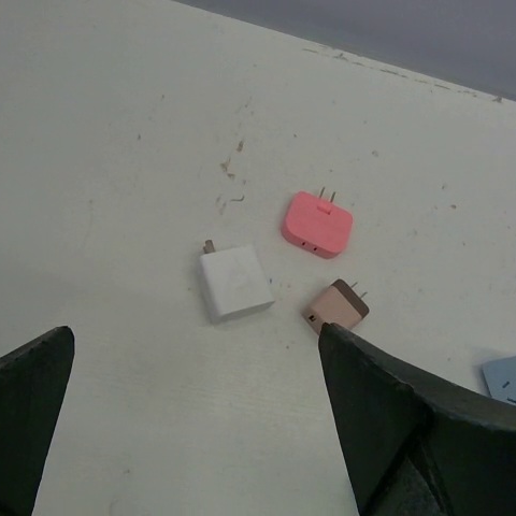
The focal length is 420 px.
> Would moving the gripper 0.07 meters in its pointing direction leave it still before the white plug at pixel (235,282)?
Yes
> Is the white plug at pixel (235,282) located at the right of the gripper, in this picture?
Yes
